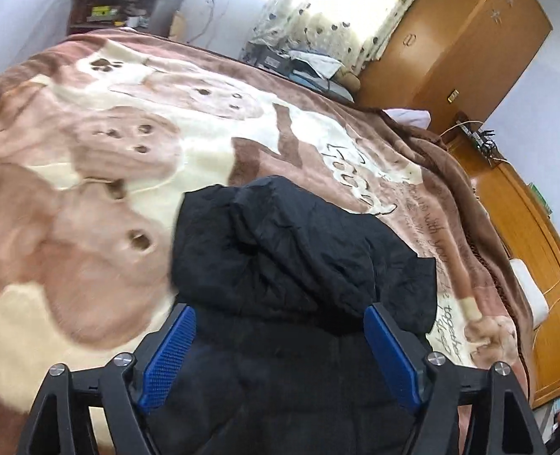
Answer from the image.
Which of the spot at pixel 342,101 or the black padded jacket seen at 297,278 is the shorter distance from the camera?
The black padded jacket seen at 297,278 is closer.

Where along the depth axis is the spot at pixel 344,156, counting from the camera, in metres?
Its depth is about 0.76 m.

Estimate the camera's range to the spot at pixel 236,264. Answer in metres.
0.32 m from the camera.

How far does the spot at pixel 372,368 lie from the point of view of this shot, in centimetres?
32 cm.

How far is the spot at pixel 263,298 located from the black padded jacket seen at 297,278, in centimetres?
My estimate is 5 cm.

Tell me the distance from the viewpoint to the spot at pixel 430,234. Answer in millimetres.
About 689 mm.

